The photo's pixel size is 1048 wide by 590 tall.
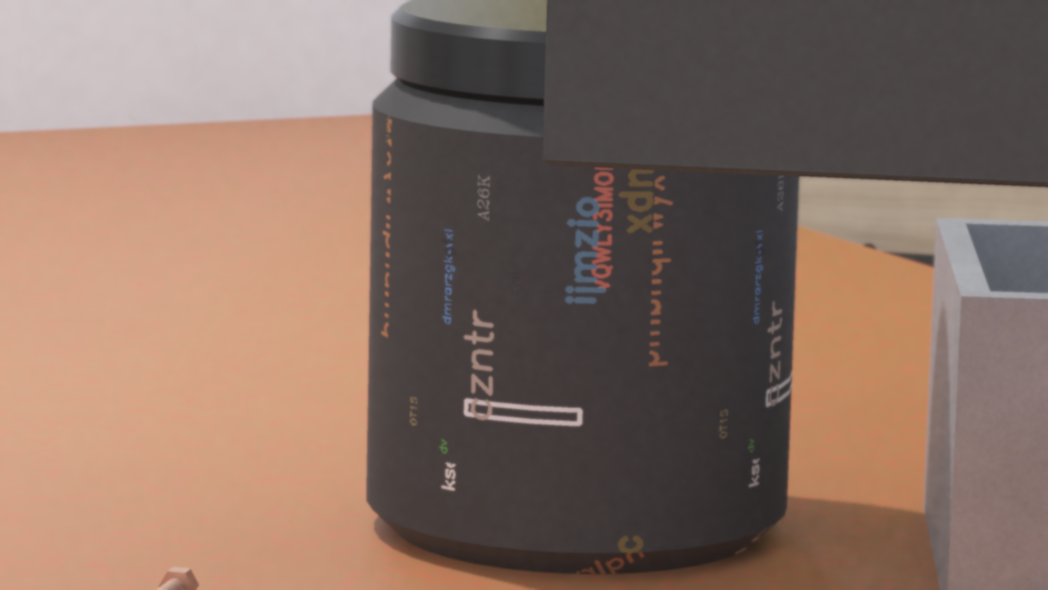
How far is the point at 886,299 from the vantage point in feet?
3.471

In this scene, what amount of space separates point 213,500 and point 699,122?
279 millimetres

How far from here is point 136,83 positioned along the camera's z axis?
1.352 metres

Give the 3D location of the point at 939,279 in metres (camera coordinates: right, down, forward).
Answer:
(0.087, -0.003, 0.787)

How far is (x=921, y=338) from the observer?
1004 millimetres

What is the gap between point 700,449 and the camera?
0.753 m

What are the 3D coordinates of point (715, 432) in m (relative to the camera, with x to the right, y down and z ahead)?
(0.038, 0.028, 0.755)

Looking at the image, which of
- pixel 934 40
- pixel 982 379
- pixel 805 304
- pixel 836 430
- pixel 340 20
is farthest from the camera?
pixel 340 20

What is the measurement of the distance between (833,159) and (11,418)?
372 millimetres

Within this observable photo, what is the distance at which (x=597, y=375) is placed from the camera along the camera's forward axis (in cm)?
74.4

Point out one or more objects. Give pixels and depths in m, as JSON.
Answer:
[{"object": "jar", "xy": [564, 324], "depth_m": 0.742}]

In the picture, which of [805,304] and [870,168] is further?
[805,304]

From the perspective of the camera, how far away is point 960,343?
720mm

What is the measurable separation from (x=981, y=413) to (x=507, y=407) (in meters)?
0.094

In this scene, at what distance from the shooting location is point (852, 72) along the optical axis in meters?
0.552

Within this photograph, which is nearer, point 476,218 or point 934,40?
point 934,40

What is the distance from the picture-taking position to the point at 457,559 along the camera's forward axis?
0.765m

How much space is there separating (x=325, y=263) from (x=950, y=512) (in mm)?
392
